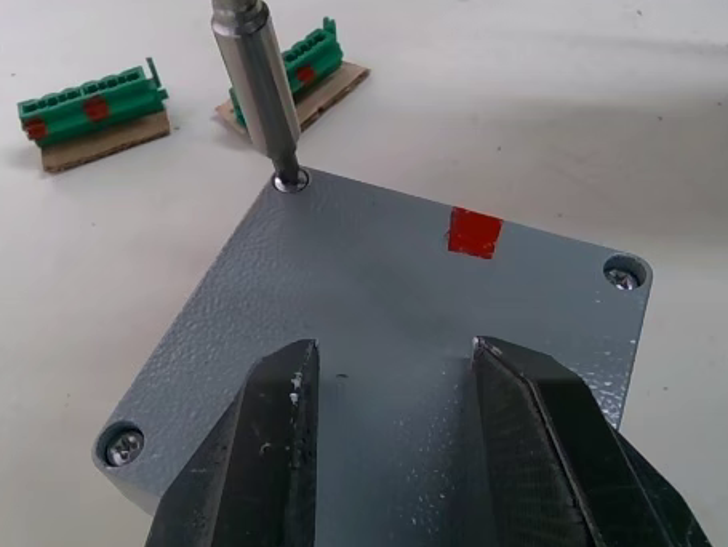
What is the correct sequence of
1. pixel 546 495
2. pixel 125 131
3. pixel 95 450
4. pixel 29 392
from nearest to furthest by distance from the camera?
pixel 546 495, pixel 95 450, pixel 29 392, pixel 125 131

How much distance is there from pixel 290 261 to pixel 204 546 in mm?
67

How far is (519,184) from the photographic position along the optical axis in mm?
204

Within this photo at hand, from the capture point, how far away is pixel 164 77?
24.6 cm

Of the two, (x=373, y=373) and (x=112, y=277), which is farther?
(x=112, y=277)

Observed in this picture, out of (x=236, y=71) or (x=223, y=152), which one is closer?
(x=236, y=71)

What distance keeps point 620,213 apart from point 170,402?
14.8 centimetres

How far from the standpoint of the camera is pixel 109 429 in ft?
0.331

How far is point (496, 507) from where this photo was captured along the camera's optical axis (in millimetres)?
88

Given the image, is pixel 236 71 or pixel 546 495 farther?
pixel 236 71

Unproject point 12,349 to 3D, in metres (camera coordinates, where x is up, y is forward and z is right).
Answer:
(-0.022, 0.178, -0.103)

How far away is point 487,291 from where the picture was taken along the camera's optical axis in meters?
0.113

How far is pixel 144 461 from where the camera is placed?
0.097m

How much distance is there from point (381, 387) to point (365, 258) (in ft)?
0.087

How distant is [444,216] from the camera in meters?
0.123

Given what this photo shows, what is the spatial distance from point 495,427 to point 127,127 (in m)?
0.181

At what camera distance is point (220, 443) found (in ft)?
0.231

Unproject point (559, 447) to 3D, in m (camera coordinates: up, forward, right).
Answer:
(-0.019, 0.068, 0.021)

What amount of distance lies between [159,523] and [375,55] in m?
0.214

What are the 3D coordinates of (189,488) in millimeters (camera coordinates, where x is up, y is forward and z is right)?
(-23, 66, -19)

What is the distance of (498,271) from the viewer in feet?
0.379

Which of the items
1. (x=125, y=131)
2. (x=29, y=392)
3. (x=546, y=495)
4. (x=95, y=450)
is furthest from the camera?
(x=125, y=131)

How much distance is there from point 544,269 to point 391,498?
0.164ft
